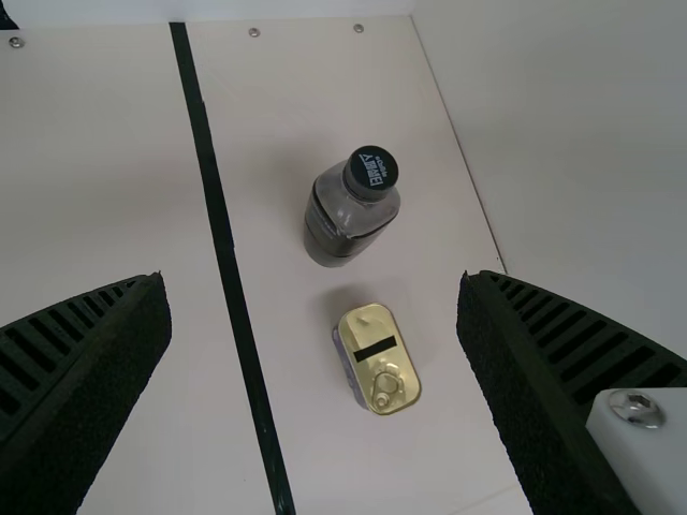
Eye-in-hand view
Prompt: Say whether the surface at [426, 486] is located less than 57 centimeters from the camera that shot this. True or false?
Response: True.

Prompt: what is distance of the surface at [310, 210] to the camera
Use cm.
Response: The surface at [310, 210] sits 37.7 centimeters from the camera.

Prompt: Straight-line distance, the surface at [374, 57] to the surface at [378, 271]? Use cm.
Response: The estimated distance from the surface at [378, 271] to the surface at [374, 57] is 29.4 centimeters.

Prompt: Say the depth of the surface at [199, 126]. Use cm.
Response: The depth of the surface at [199, 126] is 47.0 centimeters.

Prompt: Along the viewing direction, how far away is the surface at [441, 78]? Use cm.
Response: Along the camera's viewing axis, the surface at [441, 78] is 55.4 centimeters out.

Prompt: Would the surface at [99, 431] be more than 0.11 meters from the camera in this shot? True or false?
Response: False.

